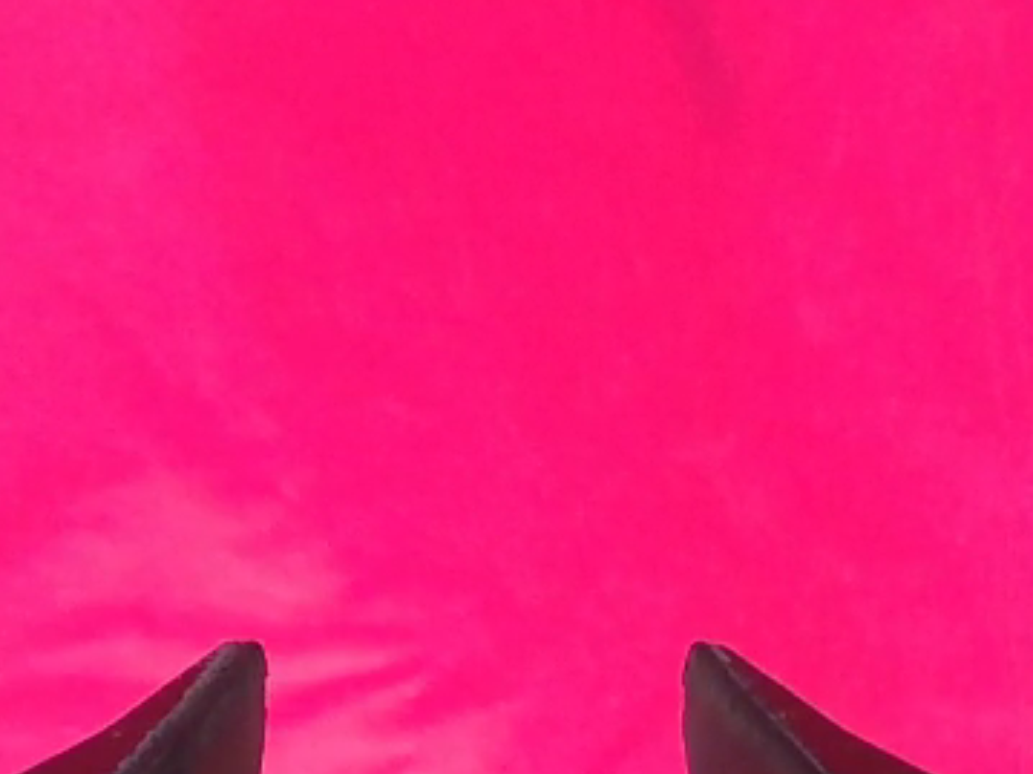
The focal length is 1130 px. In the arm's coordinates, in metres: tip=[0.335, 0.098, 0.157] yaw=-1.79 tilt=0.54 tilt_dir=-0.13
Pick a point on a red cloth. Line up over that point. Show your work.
Red cloth: pixel (467, 266)
Spot straight below the gripper: (508, 413)
Offset right in the image ≈ -0.010 m
Offset up in the image ≈ 0.037 m
Image right, in the arm's axes = (cos(yaw), sin(yaw)) = (cos(-1.79), sin(-1.79)) = (-0.217, -0.976)
Image up, in the arm's axes = (-sin(yaw), cos(yaw)) = (0.976, -0.217)
Move = offset right × image right + offset up × image up = -0.010 × (-0.217, -0.976) + 0.037 × (0.976, -0.217) = (0.038, 0.002) m
Goal = tip + move = (0.335, 0.098) + (0.038, 0.002) = (0.373, 0.100) m
Distance to move = √(0.038² + 0.002²) = 0.038 m
Lined up already (within 0.02 m)? 0.038 ≥ 0.02, so no
